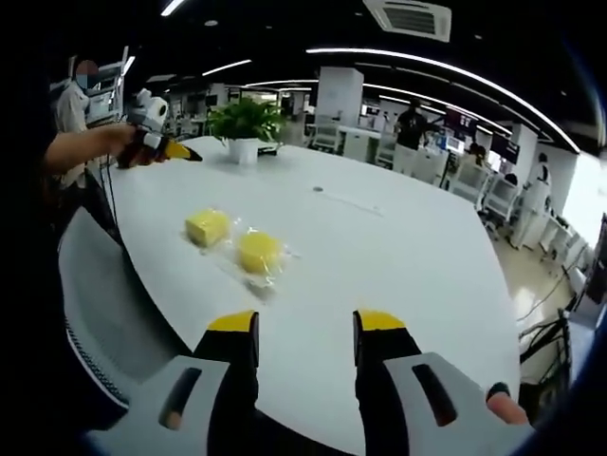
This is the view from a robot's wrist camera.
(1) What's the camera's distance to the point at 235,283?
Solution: Approximately 0.32 metres.
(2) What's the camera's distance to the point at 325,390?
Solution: Approximately 0.18 metres.
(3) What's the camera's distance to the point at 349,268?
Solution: Approximately 0.38 metres.
